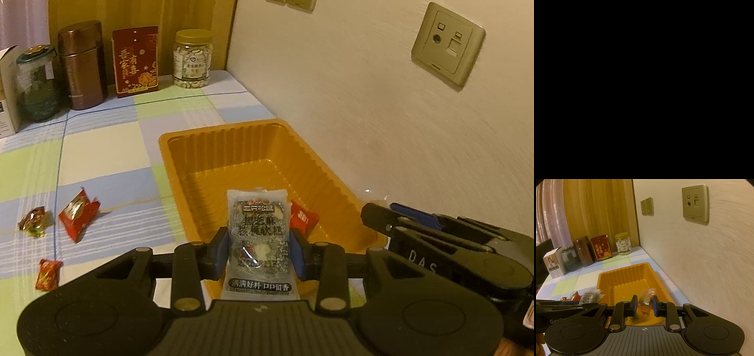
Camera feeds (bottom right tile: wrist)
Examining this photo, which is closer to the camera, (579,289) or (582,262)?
(579,289)

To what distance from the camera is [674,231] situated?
0.296 metres

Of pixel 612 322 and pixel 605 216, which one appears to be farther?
pixel 605 216

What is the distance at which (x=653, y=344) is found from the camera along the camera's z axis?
0.143 ft

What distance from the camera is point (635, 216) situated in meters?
0.648

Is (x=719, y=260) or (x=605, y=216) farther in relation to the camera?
(x=605, y=216)

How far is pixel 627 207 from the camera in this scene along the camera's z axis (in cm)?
59.5

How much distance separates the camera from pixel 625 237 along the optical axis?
621 millimetres

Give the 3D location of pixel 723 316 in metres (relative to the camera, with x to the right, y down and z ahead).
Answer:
(0.187, 0.101, 0.170)

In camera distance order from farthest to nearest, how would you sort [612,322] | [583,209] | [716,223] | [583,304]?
[583,209], [716,223], [583,304], [612,322]

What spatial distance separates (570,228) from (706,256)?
2.617 feet

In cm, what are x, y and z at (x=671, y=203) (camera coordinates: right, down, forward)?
(8.3, -21.7, 25.5)

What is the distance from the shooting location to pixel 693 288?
280 mm

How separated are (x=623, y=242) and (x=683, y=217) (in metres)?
0.465

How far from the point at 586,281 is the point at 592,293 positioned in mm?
371

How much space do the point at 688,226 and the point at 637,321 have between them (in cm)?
29.9

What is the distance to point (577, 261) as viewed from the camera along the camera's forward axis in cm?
60.0

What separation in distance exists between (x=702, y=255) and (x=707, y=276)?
52 mm

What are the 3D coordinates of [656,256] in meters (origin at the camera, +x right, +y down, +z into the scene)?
(0.064, -0.085, 0.514)

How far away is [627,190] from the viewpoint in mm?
523

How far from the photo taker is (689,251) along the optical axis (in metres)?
0.260

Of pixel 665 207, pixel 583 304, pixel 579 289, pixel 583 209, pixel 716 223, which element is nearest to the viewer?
pixel 583 304

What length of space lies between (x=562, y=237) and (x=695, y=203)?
1.751 m
